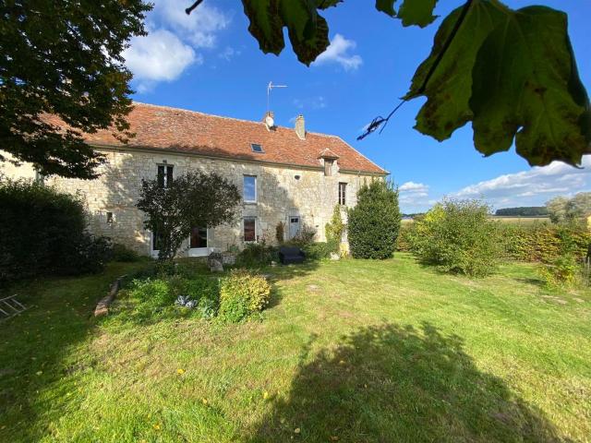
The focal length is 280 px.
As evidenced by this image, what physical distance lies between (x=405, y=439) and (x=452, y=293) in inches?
240

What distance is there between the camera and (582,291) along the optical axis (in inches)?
310

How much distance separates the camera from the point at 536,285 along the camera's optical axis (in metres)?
8.62

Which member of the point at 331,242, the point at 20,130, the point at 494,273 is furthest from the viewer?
the point at 331,242

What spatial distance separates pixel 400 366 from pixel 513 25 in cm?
418

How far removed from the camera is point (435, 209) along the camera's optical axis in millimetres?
15320

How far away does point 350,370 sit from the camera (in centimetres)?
369

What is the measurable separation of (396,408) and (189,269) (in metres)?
7.75

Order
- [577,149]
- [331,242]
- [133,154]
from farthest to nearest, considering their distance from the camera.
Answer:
[331,242] → [133,154] → [577,149]

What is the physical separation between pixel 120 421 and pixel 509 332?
5968 mm

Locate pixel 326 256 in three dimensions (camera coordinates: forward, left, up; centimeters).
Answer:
(1515, -167, -187)

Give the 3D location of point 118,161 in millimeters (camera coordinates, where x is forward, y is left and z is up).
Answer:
(12969, 8159, 2791)

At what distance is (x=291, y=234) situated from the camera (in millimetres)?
17125

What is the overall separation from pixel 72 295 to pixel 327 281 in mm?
6825

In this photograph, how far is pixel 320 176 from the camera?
18.2 metres

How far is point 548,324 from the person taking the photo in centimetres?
546

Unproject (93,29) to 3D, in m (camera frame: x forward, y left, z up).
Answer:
(5.31, 3.81, 3.62)

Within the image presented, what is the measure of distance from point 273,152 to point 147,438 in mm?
15991

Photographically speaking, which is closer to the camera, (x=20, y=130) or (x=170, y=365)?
(x=170, y=365)

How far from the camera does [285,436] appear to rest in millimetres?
2605

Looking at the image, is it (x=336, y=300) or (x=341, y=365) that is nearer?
(x=341, y=365)

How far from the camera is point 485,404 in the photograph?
3047 millimetres

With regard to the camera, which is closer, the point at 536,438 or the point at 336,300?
the point at 536,438
